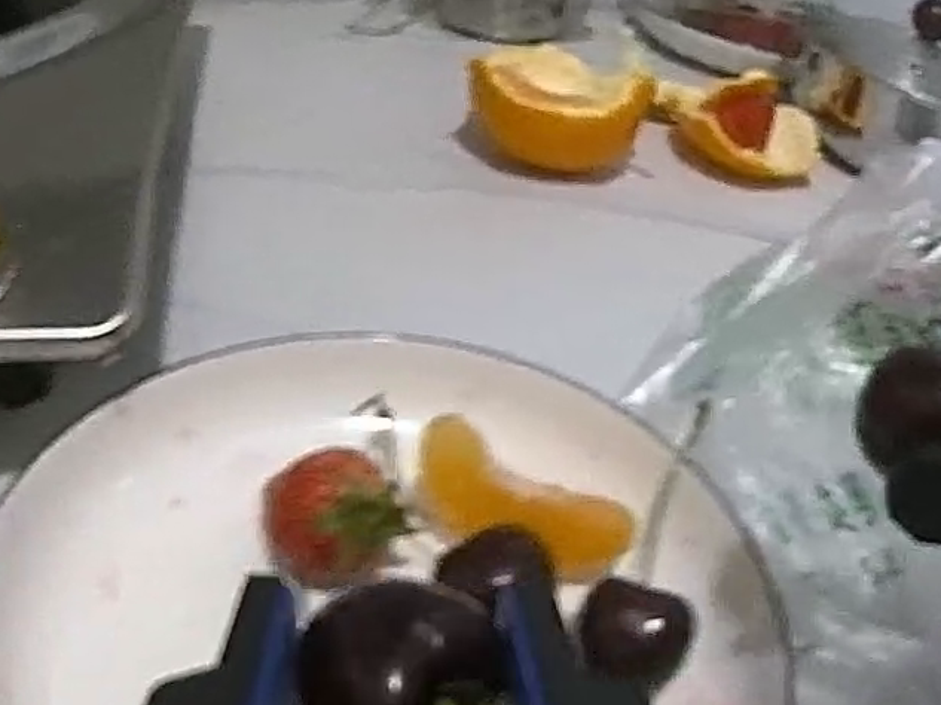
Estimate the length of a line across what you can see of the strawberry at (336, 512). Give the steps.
Actual size ≈ 3.2 cm
Edges: (270, 551), (388, 482)
Size in pixels = sqrt((388 - 270)^2 + (551 - 482)^2) = 137 px
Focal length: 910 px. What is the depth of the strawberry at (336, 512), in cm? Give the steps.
Distance from the camera = focal length * actual size / size in pixels = 910 * 3.2 / 137 = 21.3 cm
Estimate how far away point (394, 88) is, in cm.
50.0
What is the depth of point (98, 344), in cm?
20.9
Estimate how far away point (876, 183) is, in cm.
27.3
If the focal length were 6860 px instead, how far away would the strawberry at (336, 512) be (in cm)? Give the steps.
Distance from the camera = focal length * actual size / size in pixels = 6860 * 3.2 / 137 = 160.2 cm
